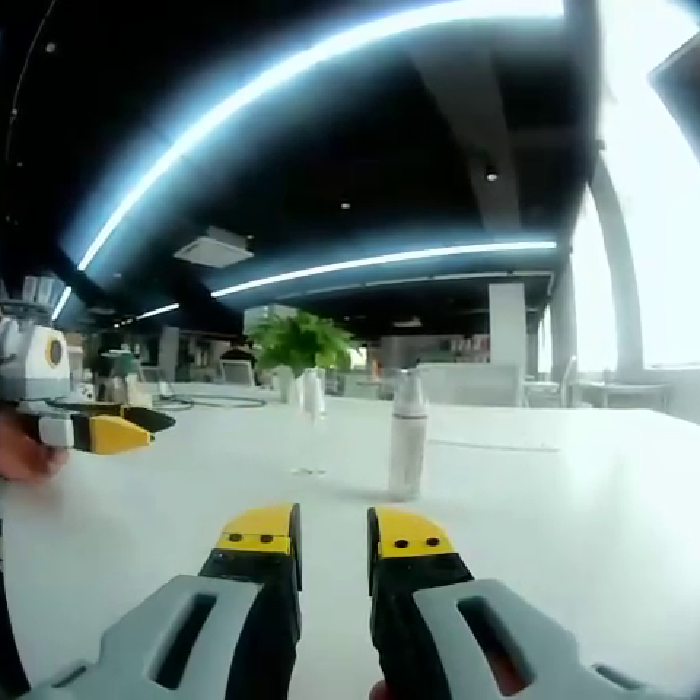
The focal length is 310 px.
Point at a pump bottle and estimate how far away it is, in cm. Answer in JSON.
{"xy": [407, 435], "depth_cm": 27.1}
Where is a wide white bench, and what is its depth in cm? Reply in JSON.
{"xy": [565, 509], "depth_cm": 20.4}
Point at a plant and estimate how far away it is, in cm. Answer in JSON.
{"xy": [299, 343], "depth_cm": 96.8}
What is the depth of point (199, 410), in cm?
75.2
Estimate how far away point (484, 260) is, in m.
3.96
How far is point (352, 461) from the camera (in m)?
0.40
